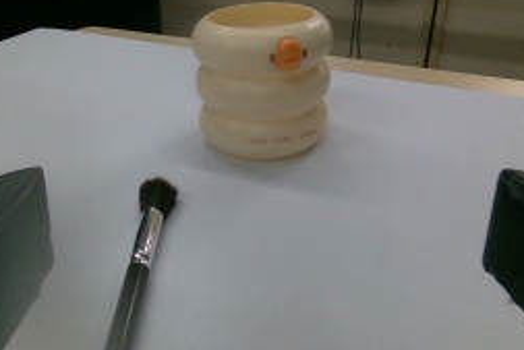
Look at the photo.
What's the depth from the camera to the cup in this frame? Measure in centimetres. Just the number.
31.1
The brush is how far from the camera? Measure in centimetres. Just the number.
23.2
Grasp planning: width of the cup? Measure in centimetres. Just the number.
9.6
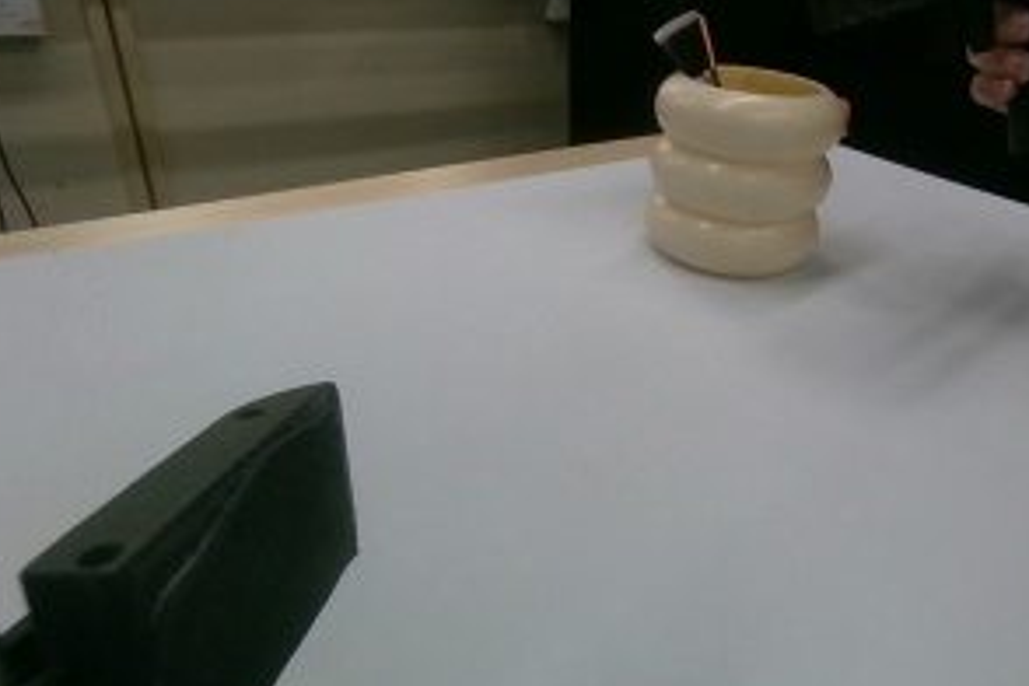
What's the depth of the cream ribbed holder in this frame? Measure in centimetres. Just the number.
39.3
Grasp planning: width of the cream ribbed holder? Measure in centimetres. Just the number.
9.5
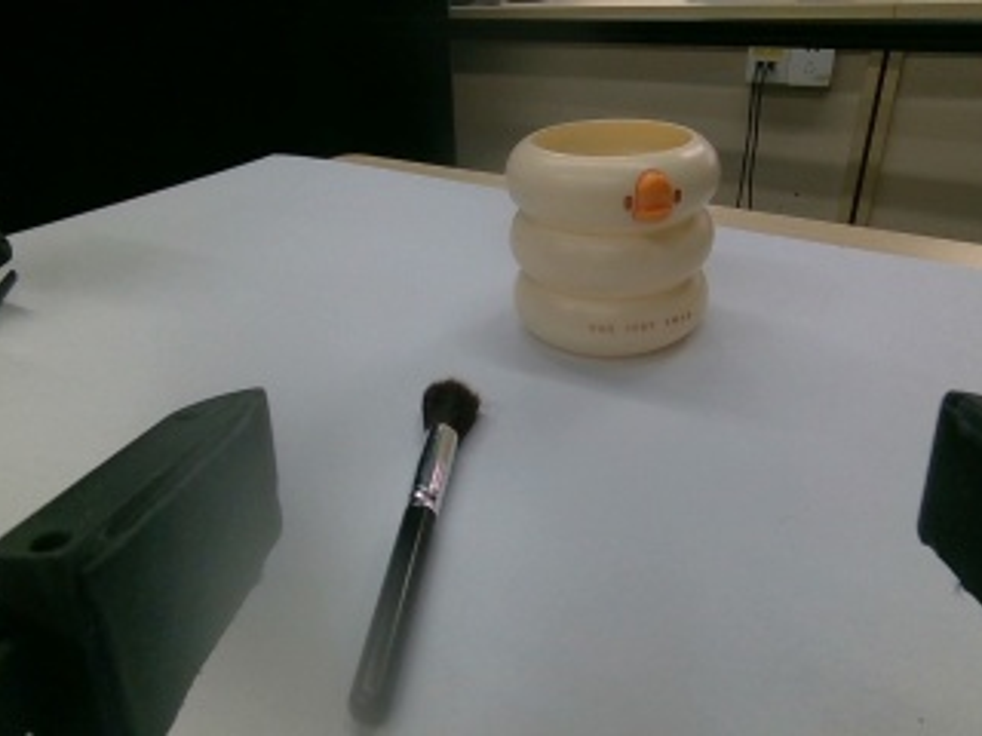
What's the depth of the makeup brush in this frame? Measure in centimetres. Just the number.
22.9
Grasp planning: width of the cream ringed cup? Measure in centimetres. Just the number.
9.7
